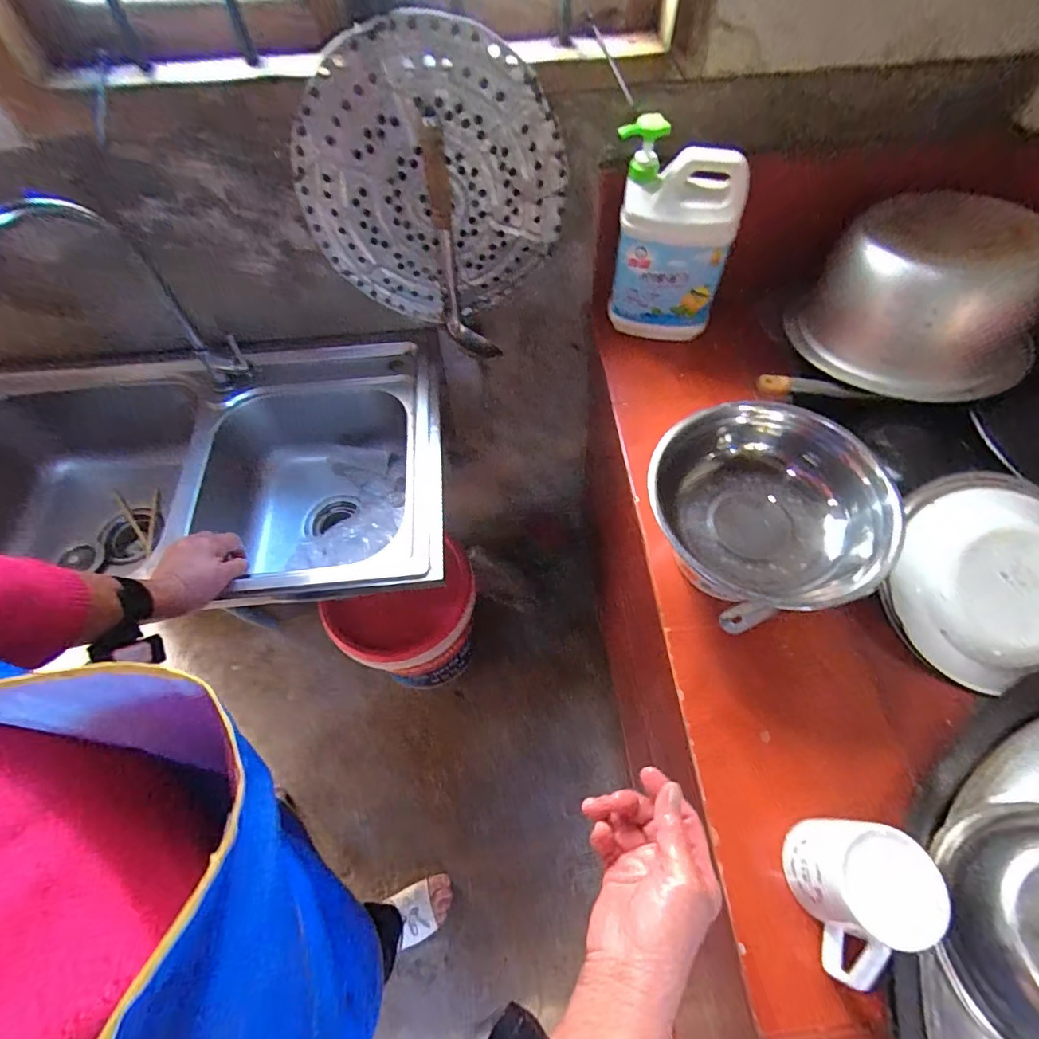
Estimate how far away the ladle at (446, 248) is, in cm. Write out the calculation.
Edges: (421, 117), (485, 359)
Real span ≈ 35.1 cm
Span in pixels = sqrt((485 - 421)^2 + (359 - 117)^2) = 250 px
Focal length ≈ 510 px
Distance = focal length * real span / span in pixels = 510 * 35.1 / 250 = 71.6 cm
